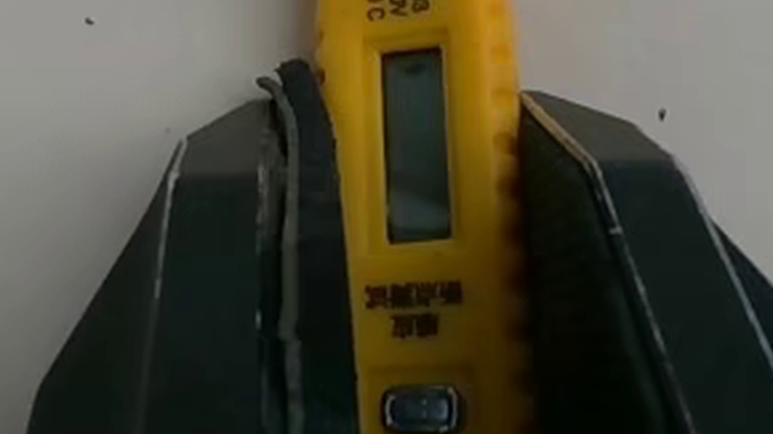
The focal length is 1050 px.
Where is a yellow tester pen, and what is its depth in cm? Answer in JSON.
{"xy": [411, 38], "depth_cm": 9.7}
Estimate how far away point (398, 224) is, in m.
0.091
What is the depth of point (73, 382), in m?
0.063
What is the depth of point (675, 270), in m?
0.067
